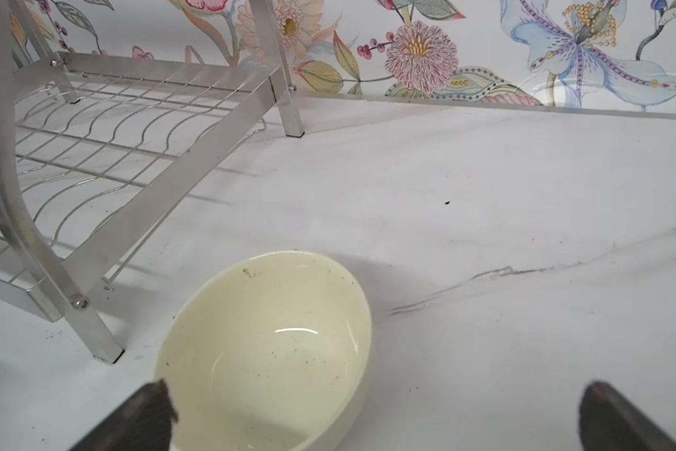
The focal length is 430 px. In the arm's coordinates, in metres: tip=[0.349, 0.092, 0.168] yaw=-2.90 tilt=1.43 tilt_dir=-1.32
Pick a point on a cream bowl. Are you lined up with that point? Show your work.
Cream bowl: pixel (269, 363)
Where the gripper would land if lowered straight down: below the image
Error right in the image ≈ -0.079 m
Error up in the image ≈ 0.110 m
Image right, in the arm's axes = (cos(yaw), sin(yaw)) = (cos(-2.90), sin(-2.90)) = (-0.971, -0.239)
Image up, in the arm's axes = (-sin(yaw), cos(yaw)) = (0.239, -0.971)
Move = error right × image right + error up × image up = -0.079 × (-0.971, -0.239) + 0.110 × (0.239, -0.971) = (0.103, -0.088) m
Goal = tip + move = (0.349, 0.092) + (0.103, -0.088) = (0.452, 0.004) m
Length of the move = √(0.103² + (-0.088)²) = 0.135 m
Lined up (within 0.02 m)? 0.135 ≥ 0.02, so no
